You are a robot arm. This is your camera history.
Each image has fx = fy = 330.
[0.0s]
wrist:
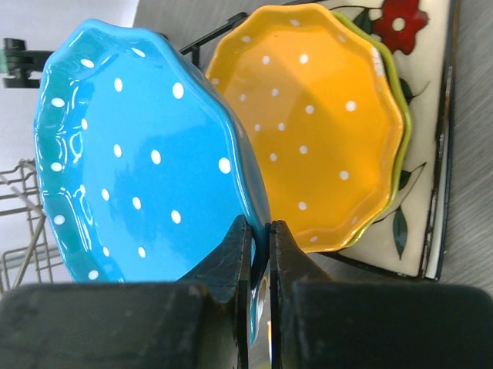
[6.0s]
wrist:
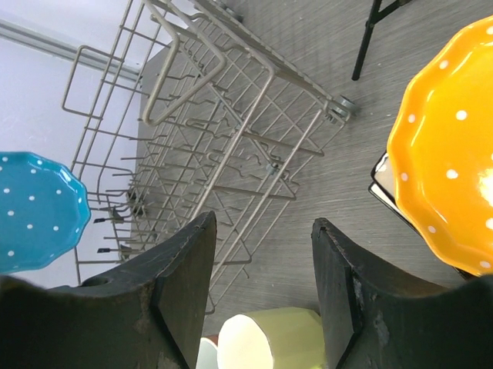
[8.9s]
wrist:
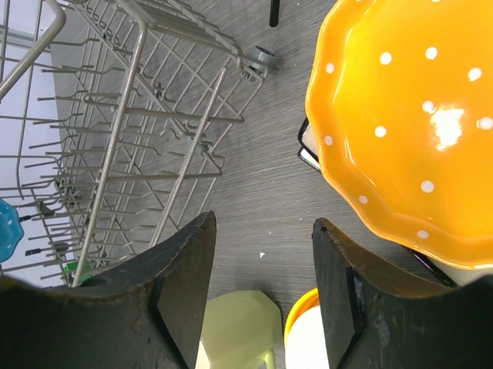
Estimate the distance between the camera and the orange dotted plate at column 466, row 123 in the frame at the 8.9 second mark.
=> Approximately 18.0 centimetres.
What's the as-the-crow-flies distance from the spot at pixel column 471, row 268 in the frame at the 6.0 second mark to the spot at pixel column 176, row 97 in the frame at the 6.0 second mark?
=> Approximately 64.3 centimetres.
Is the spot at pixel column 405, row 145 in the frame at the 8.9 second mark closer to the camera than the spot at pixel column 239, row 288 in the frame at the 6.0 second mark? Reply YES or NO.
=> YES.
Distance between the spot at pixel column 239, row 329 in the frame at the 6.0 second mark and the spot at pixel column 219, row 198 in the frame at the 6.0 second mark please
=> Approximately 27.4 centimetres.
